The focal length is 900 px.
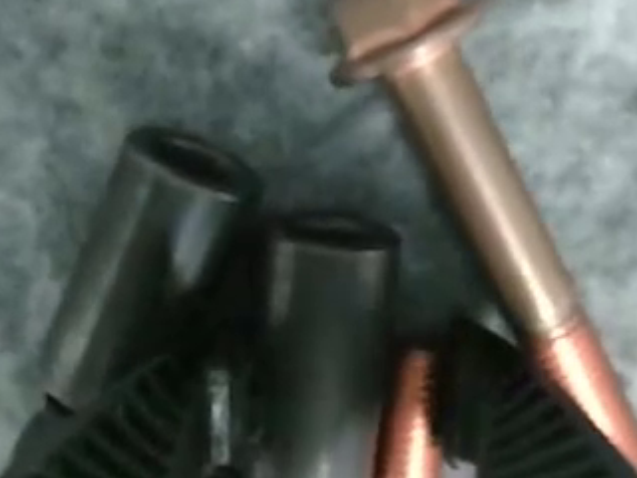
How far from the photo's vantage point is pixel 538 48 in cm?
10.8

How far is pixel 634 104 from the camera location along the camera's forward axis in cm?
10.9

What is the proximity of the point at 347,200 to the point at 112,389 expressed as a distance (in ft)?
0.123

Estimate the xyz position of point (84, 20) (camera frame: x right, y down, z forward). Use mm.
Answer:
(-30, -28, 115)

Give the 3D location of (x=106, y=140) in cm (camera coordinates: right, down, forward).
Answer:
(-2.8, -1.3, 11.9)

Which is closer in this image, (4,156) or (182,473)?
(182,473)

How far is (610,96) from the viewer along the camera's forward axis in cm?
10.9

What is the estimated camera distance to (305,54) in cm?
11.2

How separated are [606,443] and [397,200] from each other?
38 millimetres

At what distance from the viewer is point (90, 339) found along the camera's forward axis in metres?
0.111

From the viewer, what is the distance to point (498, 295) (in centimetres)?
11.5

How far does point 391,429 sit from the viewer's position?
11.9 centimetres

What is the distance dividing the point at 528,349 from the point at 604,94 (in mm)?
33

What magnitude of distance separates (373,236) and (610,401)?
3.7 cm

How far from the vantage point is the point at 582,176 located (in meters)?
0.112
